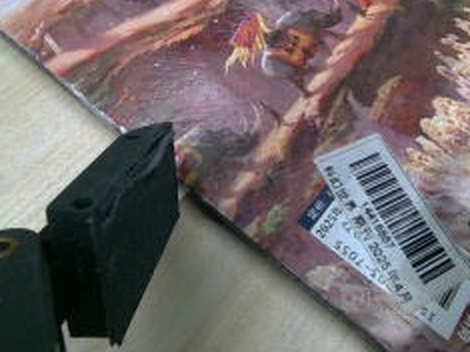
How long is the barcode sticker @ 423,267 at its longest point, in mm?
Roughly 40 millimetres at its longest.
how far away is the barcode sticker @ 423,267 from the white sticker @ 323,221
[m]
Approximately 0.025 metres.
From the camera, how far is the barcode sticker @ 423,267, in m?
Depth: 0.098 metres.
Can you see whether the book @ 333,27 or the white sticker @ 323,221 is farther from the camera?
The book is the farther one.
